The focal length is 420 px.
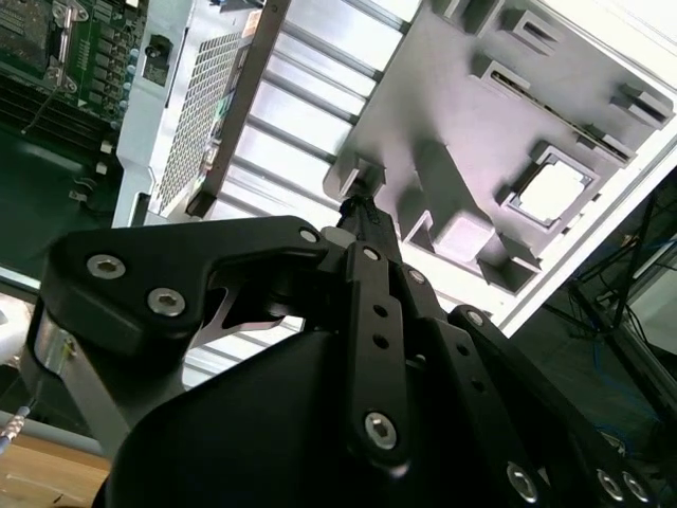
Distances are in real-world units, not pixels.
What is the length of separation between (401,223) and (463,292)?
0.121 m

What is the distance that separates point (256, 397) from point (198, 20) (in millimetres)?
169

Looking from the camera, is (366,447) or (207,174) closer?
(366,447)

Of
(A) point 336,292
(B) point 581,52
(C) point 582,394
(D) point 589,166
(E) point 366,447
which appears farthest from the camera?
(C) point 582,394

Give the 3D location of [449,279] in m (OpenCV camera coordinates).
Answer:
(0.116, 0.030, 0.437)

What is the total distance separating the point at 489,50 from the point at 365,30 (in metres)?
0.095

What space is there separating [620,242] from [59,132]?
1.519 metres

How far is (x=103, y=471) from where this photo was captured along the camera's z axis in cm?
84.9

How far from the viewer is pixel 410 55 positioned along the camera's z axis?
32.1cm

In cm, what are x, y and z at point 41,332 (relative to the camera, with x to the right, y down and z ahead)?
(-5.7, 1.6, 8.0)

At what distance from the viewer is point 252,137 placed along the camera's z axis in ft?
1.195

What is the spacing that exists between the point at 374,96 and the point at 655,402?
3.298 ft

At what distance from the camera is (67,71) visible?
1.054 feet

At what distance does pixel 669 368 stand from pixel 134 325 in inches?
78.20

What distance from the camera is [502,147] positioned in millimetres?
355

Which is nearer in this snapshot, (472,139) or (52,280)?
(52,280)

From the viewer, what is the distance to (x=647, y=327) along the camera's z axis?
1.355m

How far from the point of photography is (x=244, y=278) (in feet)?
0.341

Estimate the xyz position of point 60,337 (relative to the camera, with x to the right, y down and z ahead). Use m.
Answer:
(-0.051, 0.016, 0.076)

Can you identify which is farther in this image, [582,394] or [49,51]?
[582,394]

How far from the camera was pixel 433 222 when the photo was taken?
266 millimetres

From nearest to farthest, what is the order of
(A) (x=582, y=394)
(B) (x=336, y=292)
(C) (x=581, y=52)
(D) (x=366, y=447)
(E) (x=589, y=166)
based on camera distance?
1. (D) (x=366, y=447)
2. (B) (x=336, y=292)
3. (C) (x=581, y=52)
4. (E) (x=589, y=166)
5. (A) (x=582, y=394)

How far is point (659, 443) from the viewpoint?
1.865 m
